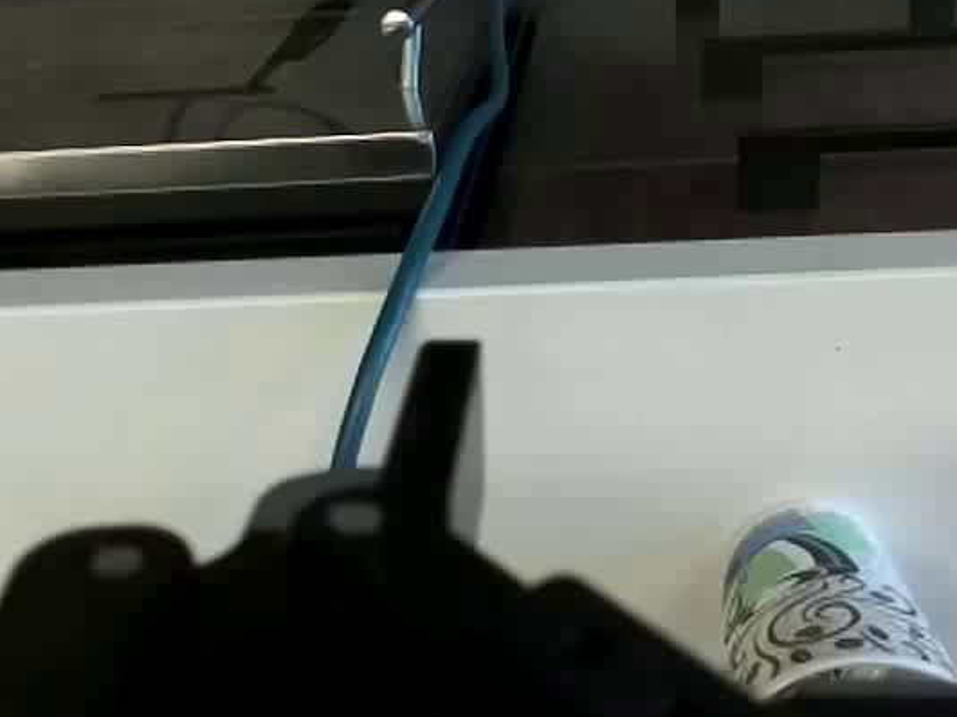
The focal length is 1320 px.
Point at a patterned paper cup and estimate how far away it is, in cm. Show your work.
Position in the image: (828, 613)
Edge pixels: (722, 606), (909, 590)
Size in pixels = √((909 − 722)² + (606 − 590)²) = 188 px
Physical size ≈ 6.1 cm
Distance from the camera = focal length × physical size ÷ size in pixels = 1320 × 6.1 ÷ 188 = 42.8 cm
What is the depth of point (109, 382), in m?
0.474
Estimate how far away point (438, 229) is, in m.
0.479
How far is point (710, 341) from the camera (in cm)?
46.4
